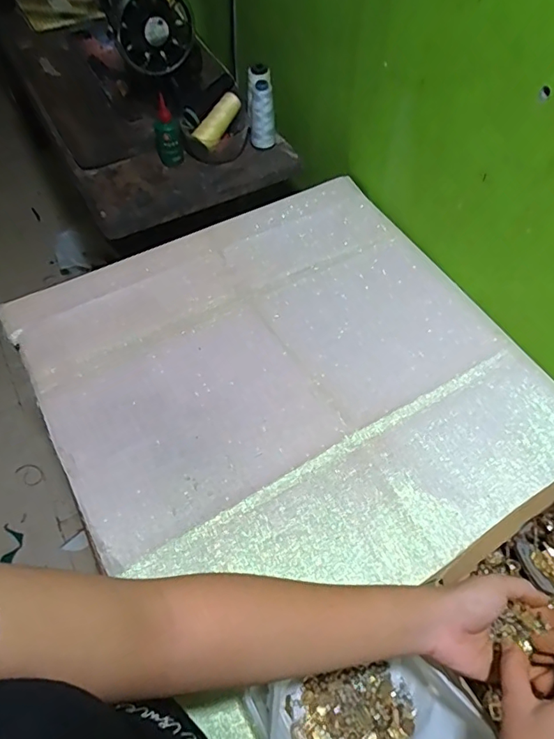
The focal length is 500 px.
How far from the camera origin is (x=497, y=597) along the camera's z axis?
1.287ft

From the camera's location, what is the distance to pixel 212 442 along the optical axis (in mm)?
623

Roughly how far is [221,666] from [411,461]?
355 millimetres

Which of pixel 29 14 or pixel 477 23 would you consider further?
pixel 29 14

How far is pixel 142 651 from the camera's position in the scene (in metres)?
0.293

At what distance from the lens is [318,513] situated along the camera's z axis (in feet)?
1.878

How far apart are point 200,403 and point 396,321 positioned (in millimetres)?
304

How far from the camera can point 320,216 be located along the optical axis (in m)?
0.846

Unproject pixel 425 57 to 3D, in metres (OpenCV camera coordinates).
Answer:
(0.194, -0.409, 0.654)

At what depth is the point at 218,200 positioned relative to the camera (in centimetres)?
91.9

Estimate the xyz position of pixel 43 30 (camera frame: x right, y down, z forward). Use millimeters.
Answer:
(-596, -867, 1276)

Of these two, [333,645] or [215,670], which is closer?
[215,670]

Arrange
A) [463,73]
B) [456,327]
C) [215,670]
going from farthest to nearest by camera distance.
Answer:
[456,327]
[463,73]
[215,670]

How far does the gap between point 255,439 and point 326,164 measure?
1.838 ft

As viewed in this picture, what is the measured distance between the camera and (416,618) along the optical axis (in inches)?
14.85

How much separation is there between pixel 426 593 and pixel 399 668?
0.471 ft

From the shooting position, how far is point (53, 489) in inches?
54.69

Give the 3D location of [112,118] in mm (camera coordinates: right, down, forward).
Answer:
(-345, -526, 1045)

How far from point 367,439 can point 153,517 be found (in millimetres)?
273

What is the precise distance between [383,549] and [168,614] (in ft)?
0.991

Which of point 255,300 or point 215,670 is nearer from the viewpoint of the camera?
point 215,670

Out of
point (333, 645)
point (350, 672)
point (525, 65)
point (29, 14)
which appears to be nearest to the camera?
point (333, 645)

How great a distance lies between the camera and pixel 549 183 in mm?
565
